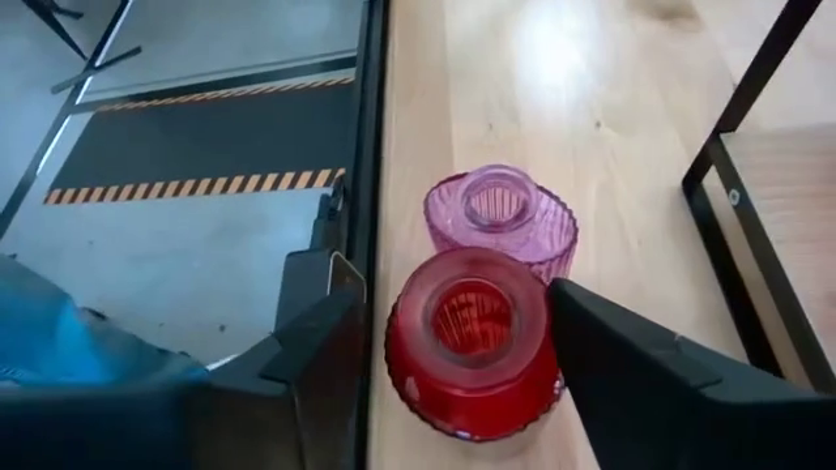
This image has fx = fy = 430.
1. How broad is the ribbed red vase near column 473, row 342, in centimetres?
3.6 centimetres.
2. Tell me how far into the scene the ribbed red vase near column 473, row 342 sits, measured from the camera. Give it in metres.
0.095 metres.
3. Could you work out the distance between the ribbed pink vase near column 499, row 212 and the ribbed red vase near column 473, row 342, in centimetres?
8.4 centimetres.
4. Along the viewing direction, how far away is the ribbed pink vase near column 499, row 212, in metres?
0.170 metres.
